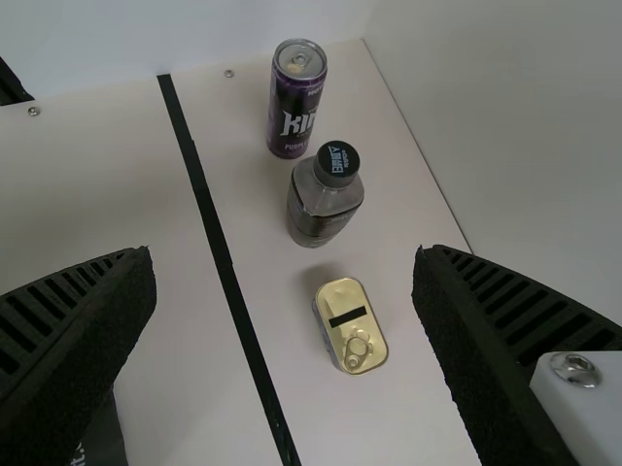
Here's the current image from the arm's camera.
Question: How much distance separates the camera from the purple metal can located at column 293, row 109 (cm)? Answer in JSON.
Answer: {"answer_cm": 41.6}

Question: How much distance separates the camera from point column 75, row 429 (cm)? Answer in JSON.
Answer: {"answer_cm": 7.4}

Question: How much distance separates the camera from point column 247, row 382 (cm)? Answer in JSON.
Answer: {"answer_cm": 41.5}

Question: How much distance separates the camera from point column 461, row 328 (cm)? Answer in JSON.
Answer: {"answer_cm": 8.2}

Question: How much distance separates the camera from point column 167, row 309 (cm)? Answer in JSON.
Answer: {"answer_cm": 42.8}

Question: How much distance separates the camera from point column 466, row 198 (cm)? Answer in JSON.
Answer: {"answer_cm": 49.5}

